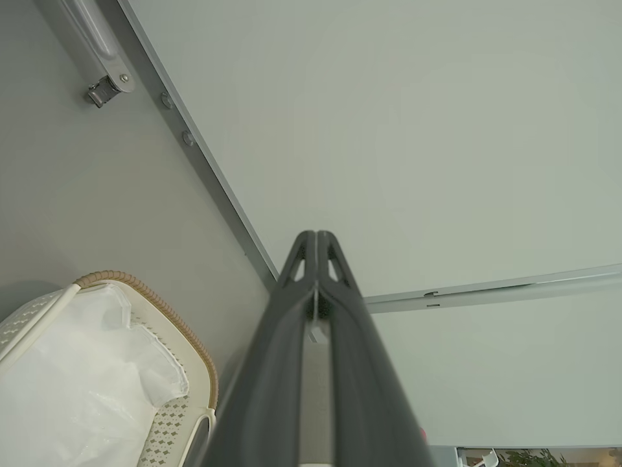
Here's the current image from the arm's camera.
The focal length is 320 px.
[INFO] camera range to point 506,407 (cm): 115.5
[INFO] camera range to point 532,85 (cm): 52.0
[INFO] camera range to point 460,30 (cm): 49.0
[INFO] camera range to point 590,160 (cm): 58.3
[INFO] camera range to point 484,290 (cm): 85.7
